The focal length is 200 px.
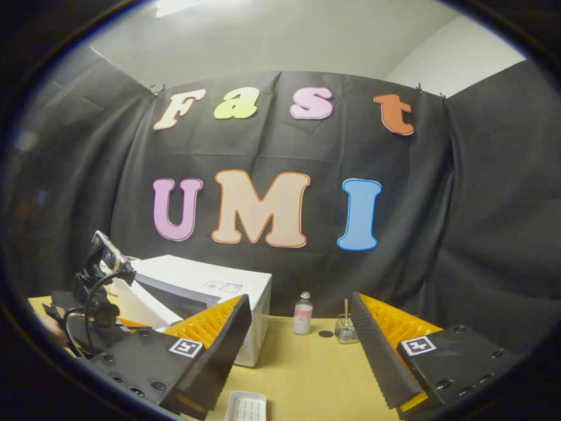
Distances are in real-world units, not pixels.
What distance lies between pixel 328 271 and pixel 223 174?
60.6 centimetres

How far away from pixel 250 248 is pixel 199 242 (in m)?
0.22

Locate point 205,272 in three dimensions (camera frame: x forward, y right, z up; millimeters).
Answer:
(551, -234, -212)

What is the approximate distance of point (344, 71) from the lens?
5.042 ft

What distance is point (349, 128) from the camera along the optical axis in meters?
0.74

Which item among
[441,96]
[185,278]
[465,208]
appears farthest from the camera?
[441,96]

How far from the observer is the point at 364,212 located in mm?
711

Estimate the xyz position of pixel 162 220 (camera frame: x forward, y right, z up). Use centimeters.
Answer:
(78.6, -53.7, -4.8)

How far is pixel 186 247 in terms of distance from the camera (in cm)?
76.9

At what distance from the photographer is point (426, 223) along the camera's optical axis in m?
0.68

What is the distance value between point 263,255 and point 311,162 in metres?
0.45

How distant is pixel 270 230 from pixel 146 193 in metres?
0.65

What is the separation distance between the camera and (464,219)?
54.0cm

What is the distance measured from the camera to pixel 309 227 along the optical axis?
2.397ft

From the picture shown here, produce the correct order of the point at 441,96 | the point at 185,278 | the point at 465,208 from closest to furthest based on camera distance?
the point at 185,278, the point at 465,208, the point at 441,96

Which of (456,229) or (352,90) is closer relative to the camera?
(456,229)

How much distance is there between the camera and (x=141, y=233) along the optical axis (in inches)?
31.24

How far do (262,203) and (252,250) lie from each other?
20.8 centimetres

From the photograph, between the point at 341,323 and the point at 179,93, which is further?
the point at 179,93

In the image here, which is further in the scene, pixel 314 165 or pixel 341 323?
pixel 314 165

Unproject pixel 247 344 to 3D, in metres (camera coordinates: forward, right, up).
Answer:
(0.363, -0.088, -0.356)

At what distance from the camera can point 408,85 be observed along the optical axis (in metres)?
1.08

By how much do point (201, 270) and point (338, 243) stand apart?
50.0 cm
